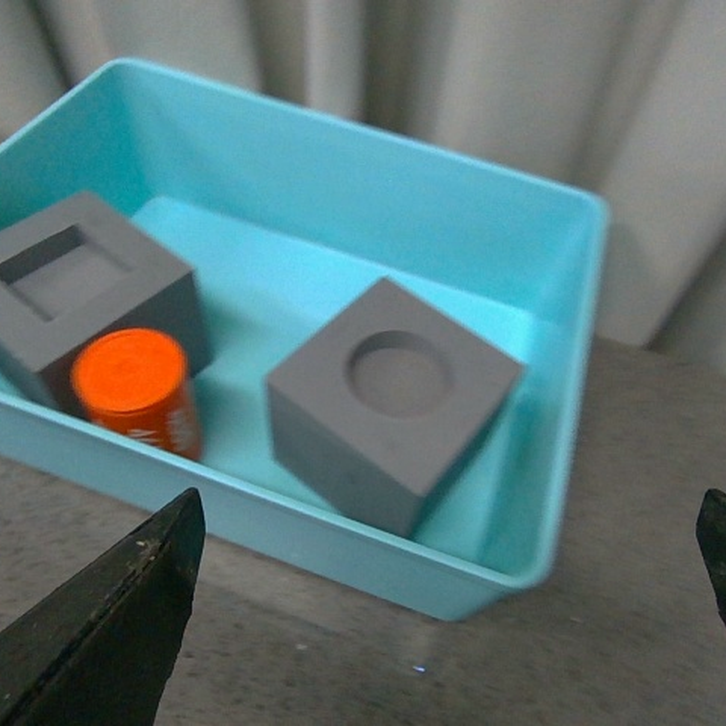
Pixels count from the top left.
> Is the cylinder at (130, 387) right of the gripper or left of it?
left
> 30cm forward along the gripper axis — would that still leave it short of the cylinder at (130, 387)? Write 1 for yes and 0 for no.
0
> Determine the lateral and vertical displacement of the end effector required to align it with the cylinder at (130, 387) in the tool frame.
left 12.0cm, then down 6.6cm
